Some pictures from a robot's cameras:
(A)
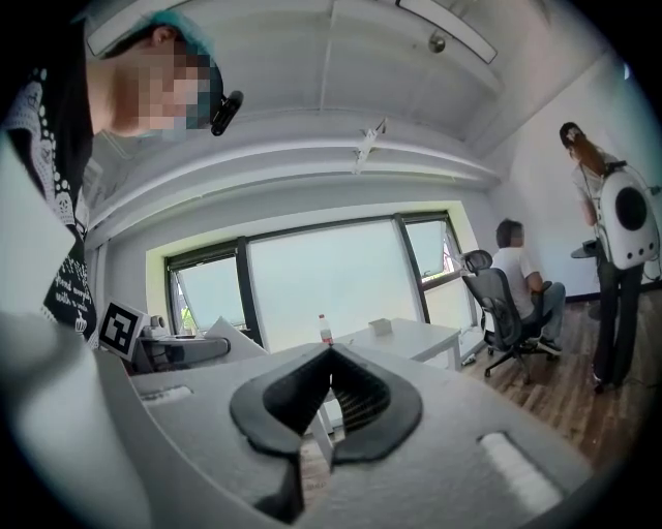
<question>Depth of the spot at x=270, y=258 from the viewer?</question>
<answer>144 cm</answer>
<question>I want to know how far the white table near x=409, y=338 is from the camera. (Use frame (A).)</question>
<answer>74 cm</answer>
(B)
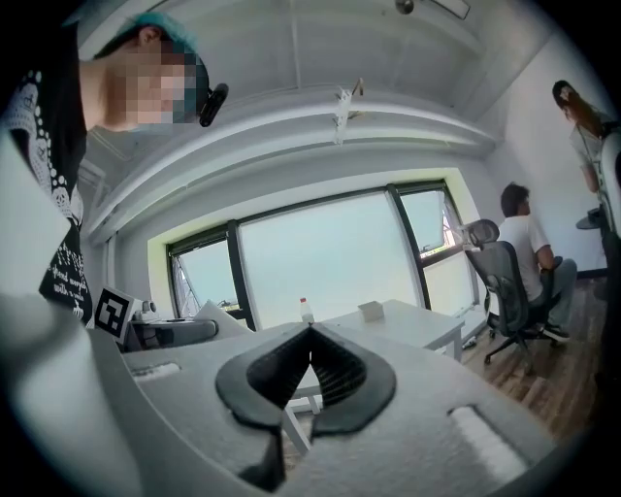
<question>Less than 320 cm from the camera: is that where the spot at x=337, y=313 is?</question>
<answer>yes</answer>
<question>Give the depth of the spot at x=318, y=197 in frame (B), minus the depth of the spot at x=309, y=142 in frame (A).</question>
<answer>56 cm</answer>
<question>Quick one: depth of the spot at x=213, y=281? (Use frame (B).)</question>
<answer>138 cm</answer>
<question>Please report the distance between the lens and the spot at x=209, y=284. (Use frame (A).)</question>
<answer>133 cm</answer>
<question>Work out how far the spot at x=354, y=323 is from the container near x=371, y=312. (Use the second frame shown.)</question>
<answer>12 cm</answer>
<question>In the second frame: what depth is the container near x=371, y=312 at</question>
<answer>74 cm</answer>
